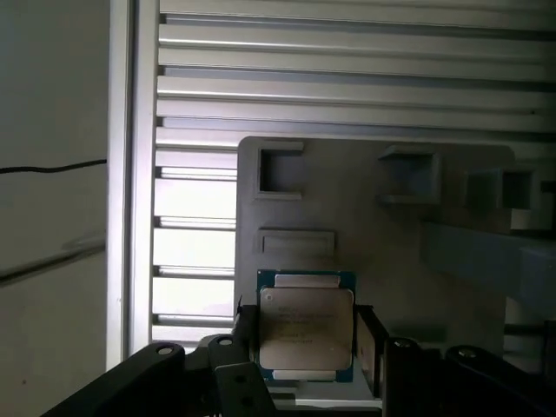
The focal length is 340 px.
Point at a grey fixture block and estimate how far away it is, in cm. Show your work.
Location: (491, 188)
Edge pixels: (498, 168), (498, 208)
Size in the image = 208 - 168 = 40 px
Real size: about 2.7 cm
Depth = focal length * real size / size in the image = 340 * 2.7 / 40 = 23.0 cm
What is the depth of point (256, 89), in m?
0.269
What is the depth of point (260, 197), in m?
0.228
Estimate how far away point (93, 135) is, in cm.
111.7
